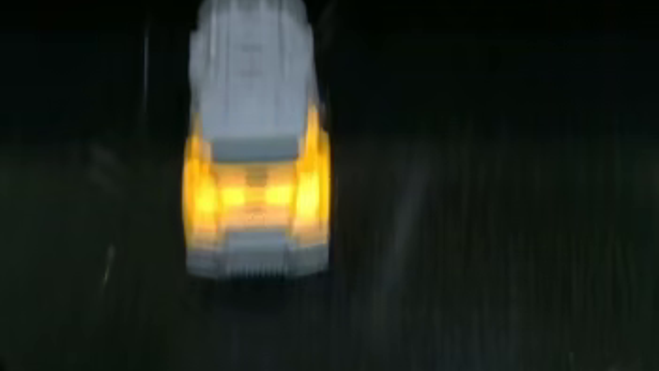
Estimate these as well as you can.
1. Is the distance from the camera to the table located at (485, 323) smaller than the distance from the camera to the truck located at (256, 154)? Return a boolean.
False
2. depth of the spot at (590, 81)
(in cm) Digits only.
33
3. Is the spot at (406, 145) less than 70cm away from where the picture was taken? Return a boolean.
True
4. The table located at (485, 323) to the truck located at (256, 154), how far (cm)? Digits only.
12
